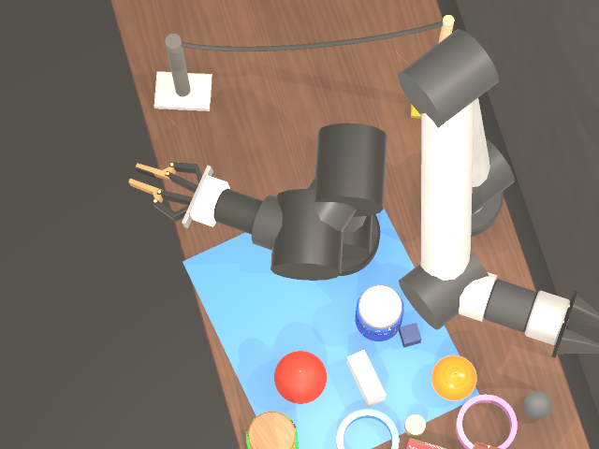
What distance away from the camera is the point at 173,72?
2.722 metres

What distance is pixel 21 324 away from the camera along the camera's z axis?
12.142 ft

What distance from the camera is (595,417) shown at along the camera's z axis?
3638mm

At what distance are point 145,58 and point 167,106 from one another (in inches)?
3.82

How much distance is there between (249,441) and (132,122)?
1.413 m

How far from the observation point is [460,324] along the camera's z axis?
2.731 metres

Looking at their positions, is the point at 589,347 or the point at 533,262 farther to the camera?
the point at 533,262

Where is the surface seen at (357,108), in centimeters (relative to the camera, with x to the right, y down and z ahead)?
(9.5, -19.0, 283.0)

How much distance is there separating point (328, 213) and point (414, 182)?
42.4cm

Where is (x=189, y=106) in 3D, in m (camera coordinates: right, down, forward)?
(-0.178, -0.192, 2.817)

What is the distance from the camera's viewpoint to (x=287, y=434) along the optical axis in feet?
8.380

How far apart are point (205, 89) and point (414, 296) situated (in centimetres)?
51.5

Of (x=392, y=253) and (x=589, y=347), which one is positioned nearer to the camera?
(x=589, y=347)

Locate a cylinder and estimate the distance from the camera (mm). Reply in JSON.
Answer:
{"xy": [415, 426], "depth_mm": 2660}

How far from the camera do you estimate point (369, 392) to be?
265.5 centimetres

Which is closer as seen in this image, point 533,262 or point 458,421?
point 458,421

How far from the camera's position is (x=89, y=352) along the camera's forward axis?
12.084 ft

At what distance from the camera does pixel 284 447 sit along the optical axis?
2549 mm
